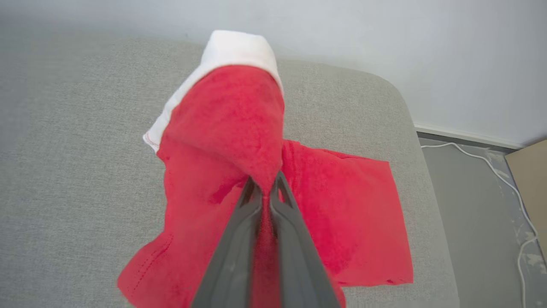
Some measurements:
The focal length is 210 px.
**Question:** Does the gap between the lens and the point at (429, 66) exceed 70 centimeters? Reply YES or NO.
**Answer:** NO.

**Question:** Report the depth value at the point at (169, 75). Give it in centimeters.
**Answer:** Roughly 29.8 centimeters.

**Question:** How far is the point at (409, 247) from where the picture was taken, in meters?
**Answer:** 0.269 meters from the camera.

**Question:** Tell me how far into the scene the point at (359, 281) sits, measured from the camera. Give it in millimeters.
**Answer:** 221 millimeters or so.

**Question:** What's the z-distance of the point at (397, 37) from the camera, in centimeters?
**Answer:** That's 44.7 centimeters.

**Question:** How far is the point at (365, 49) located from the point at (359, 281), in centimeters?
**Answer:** Close to 47.5 centimeters.

